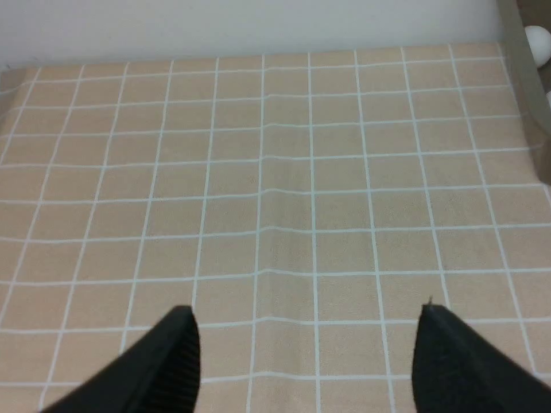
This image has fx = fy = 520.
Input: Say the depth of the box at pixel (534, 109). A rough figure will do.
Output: 357 millimeters from the camera.
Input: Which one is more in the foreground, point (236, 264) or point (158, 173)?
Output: It looks like point (236, 264) is nearer.
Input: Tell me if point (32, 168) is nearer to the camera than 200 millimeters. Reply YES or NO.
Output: NO
